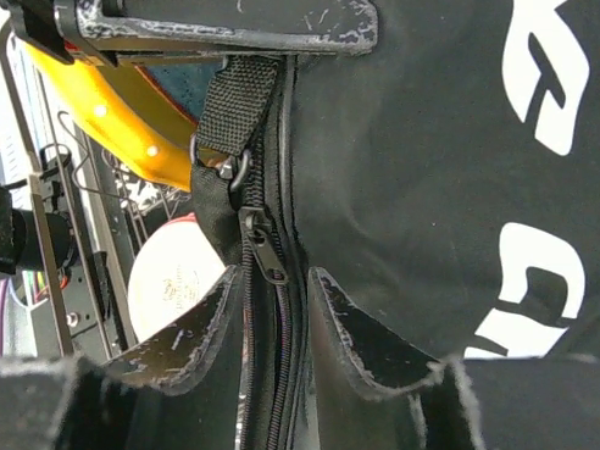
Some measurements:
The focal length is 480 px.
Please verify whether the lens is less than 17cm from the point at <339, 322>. Yep.
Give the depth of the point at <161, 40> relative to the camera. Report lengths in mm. Maybe 118mm.
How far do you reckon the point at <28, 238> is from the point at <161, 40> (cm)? I get 39.7cm.
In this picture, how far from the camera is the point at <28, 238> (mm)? Estimated at 442mm.
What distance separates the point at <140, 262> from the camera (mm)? 278mm.
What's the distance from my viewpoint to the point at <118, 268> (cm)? 47.8cm from the camera.
